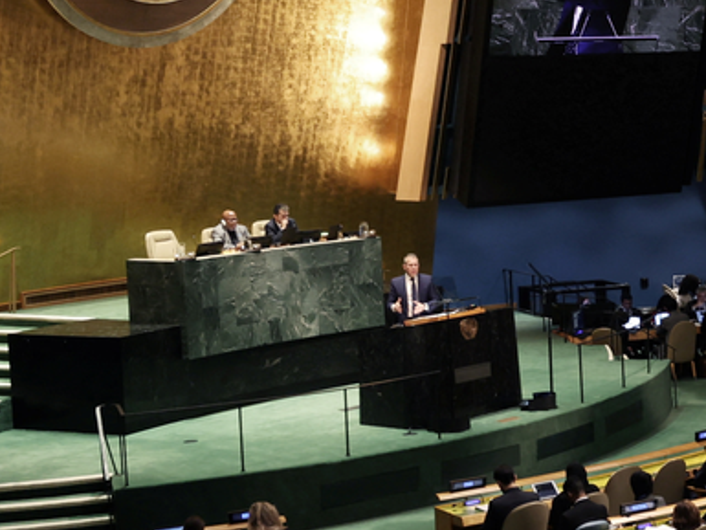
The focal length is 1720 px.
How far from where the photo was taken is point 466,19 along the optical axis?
21.5 meters

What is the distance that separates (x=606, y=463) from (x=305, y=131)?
701 cm

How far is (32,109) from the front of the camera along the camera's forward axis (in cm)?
1988

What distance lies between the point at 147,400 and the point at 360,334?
2.41 metres

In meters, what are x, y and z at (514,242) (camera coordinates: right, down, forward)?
(2.32, -0.32, 24.80)

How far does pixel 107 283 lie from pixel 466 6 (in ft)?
18.0

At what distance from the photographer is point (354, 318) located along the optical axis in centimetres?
1787

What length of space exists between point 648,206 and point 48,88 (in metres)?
9.96

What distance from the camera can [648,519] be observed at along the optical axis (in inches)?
481

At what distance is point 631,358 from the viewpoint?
2049 cm

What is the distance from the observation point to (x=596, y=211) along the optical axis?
84.0 ft

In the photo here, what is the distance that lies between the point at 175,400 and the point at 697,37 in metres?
9.72

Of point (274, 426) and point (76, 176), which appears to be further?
point (76, 176)

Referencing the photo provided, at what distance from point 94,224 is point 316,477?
675 cm

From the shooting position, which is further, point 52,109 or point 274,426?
point 52,109

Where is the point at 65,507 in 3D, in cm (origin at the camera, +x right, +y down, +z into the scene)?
(-236, 201, 1477)

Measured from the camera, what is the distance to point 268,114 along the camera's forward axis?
72.1ft

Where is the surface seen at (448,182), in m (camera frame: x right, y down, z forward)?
(1.24, -1.07, 22.39)

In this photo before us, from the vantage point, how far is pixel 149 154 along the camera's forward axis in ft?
69.0

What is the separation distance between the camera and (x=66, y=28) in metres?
19.9
